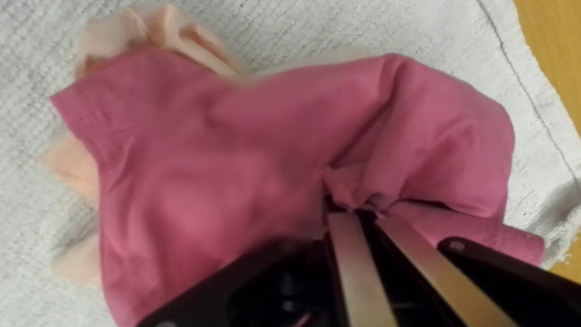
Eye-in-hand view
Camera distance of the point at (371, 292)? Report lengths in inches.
About 3.6 inches

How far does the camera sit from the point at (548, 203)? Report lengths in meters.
About 0.280 meters

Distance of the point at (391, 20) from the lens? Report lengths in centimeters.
About 19.8 centimeters

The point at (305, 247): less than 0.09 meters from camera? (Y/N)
N

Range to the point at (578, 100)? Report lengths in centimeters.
About 25.8 centimeters

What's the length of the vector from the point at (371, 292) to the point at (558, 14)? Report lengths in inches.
About 9.3 inches

